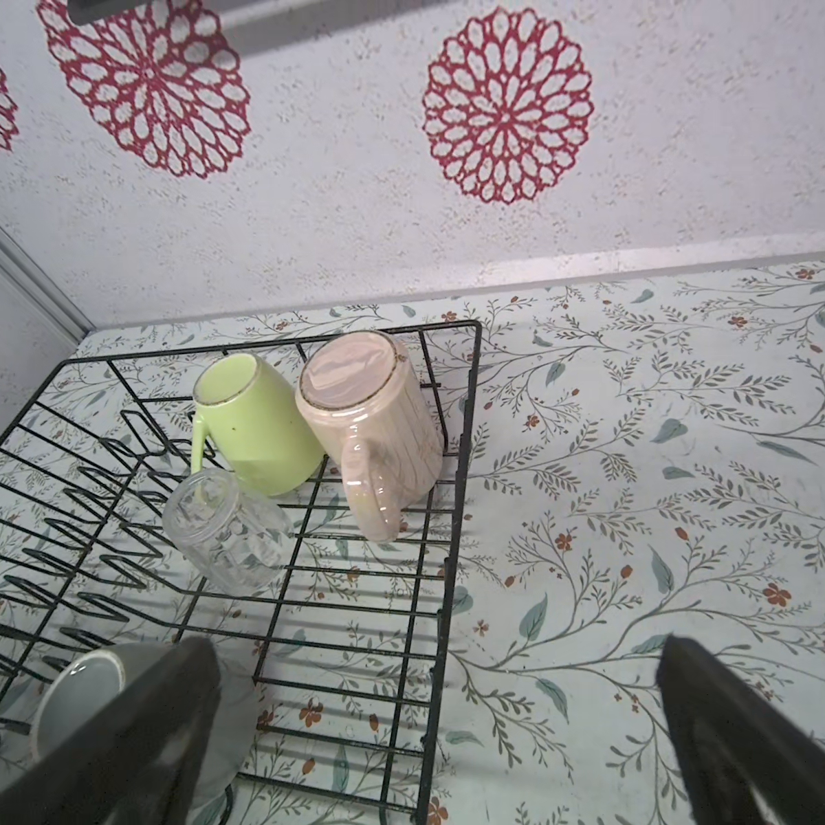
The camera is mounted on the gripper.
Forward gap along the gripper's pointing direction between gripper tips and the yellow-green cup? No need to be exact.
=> 26cm.
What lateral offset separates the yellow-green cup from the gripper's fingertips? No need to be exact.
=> 16cm left.
